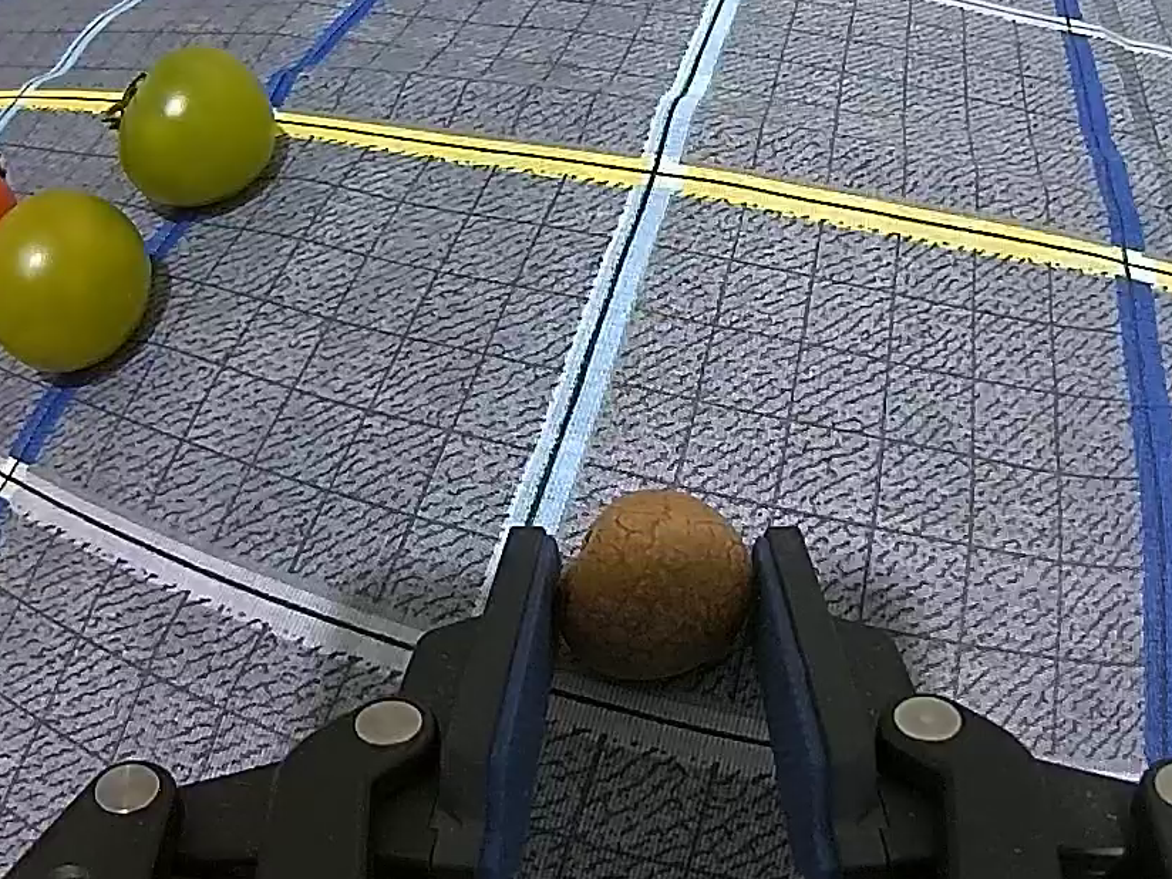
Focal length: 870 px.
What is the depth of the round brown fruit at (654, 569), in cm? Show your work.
Actual size ≈ 2.6 cm
Edge pixels: (654, 488), (654, 683)
Size in pixels = 683 − 488 = 195 px
Depth = focal length × actual size ÷ size in pixels = 870 × 2.6 ÷ 195 = 11.6 cm
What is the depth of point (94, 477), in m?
0.138
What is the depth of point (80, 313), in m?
0.138
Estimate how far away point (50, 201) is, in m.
0.139
